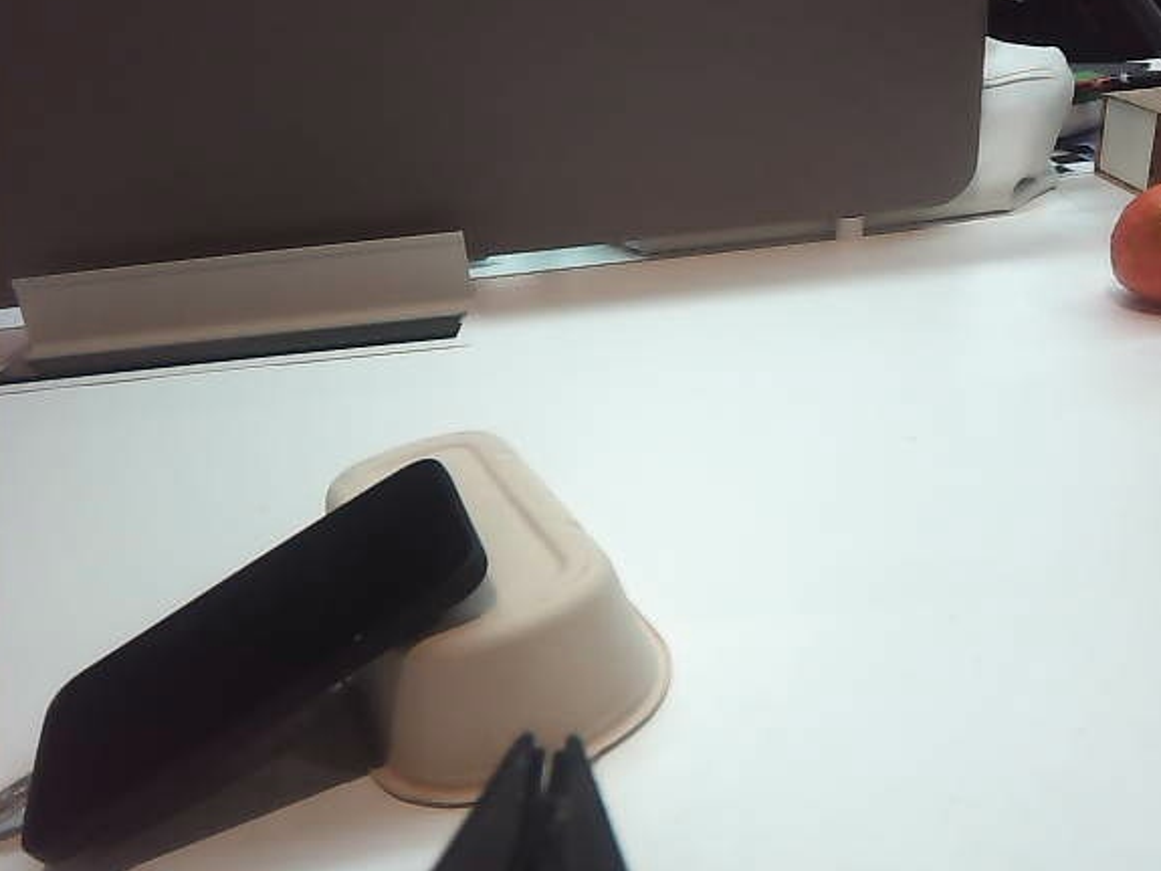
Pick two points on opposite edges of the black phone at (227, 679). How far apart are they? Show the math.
Real span ≈ 16.4 cm
Opposite edges: (27, 809), (469, 523)
Apparent span = √((469 − 27)² + (809 − 523)²) = 526 px
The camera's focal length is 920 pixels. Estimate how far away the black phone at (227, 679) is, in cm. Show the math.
Depth = focal length × real span ÷ apparent span = 920 × 16.4 ÷ 526 = 28.7 cm
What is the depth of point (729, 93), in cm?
71.9
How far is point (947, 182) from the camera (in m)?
0.762
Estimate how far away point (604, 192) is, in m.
0.752
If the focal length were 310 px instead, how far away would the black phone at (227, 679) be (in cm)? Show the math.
Depth = focal length × real span ÷ apparent span = 310 × 16.4 ÷ 526 = 9.7 cm
